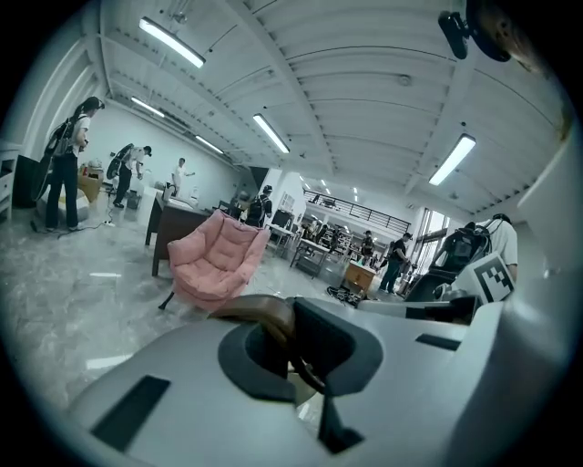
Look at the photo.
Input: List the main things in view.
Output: Pink armchair, desks, people, backpacks, ceiling lights, gripper
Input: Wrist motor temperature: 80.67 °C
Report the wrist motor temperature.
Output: 80.67 °C
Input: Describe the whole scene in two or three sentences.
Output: A wide room with a shiny grey floor and a white ribbed ceiling is lit by long strip lights. A padded pink chair stands near a dark desk, and people are spread around the room, with more tables and a railing in the background. Pale gripper parts fill the bottom of the view, with a brown strap-like piece near the middle.
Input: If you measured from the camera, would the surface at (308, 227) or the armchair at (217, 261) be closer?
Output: armchair at (217, 261)
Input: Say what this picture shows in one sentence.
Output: A fisheye view of a large indoor workspace with a pink armchair in the middle and several people standing around, many wearing backpacks.
